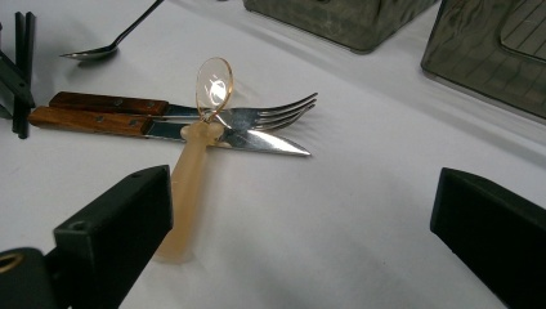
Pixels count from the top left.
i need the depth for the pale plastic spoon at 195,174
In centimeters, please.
14.9
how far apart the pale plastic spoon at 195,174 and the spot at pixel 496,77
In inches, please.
7.1
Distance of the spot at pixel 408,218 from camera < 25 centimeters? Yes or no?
Yes
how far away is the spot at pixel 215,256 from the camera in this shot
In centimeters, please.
13.2
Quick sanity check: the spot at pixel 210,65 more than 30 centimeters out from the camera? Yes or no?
No
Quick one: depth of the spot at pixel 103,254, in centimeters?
5.8
